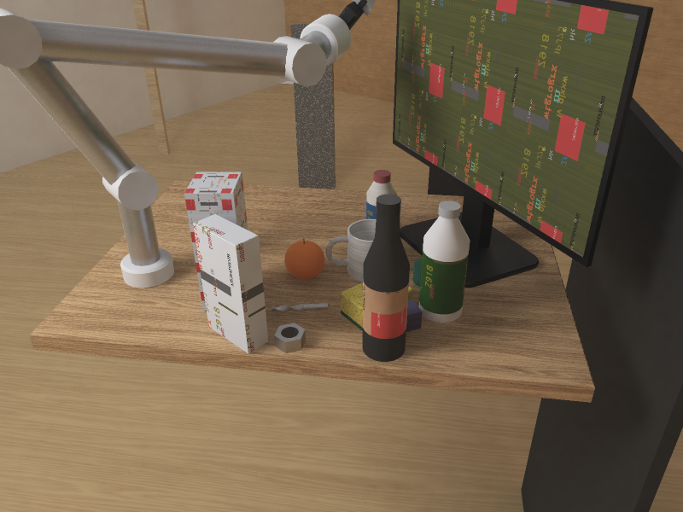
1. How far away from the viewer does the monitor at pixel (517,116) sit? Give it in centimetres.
86.3 cm.
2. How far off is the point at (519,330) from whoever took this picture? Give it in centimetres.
87.1 cm.
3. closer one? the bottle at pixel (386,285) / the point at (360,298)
The bottle at pixel (386,285).
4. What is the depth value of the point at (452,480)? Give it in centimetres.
174.1 cm.
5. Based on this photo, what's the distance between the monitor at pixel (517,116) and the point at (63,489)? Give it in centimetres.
162.6 cm.
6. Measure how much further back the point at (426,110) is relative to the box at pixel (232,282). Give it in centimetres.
29.5 cm.
